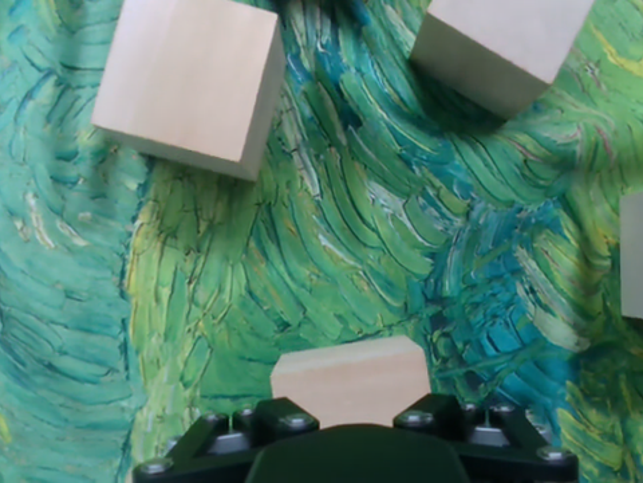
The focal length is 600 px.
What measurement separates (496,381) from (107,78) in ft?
0.692

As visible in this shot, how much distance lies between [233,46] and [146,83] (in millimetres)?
35

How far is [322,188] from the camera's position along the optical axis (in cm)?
28.7

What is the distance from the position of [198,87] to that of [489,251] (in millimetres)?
148

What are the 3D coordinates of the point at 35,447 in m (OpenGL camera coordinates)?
(-0.127, -0.092, -0.282)

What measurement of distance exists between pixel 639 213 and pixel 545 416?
103mm

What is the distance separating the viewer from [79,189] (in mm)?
287

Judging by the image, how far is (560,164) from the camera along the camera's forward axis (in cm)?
27.1

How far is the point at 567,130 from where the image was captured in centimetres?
26.7

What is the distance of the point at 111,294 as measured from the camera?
28.6 centimetres

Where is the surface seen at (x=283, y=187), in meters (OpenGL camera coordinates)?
(-0.018, 0.026, -0.288)

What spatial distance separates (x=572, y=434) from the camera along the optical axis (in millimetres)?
275

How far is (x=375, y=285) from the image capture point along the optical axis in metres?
0.284

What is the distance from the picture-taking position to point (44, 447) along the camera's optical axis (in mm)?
282

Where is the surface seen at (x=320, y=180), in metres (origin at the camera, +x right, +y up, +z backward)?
(0.000, 0.029, -0.287)

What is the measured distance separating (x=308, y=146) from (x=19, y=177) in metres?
0.132

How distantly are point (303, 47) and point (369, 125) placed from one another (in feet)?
0.167

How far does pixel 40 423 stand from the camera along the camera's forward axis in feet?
0.928
